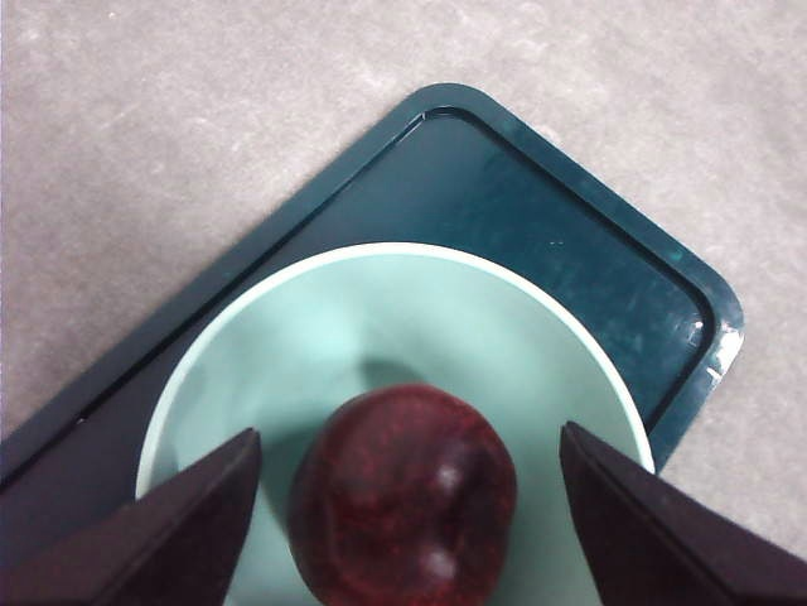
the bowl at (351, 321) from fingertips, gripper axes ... left by 2.1 cm, up by 0.2 cm, forward by 6.3 cm
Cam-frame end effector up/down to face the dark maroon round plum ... down
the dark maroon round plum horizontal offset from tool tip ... left by 0.4 cm
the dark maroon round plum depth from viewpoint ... 13.0 cm
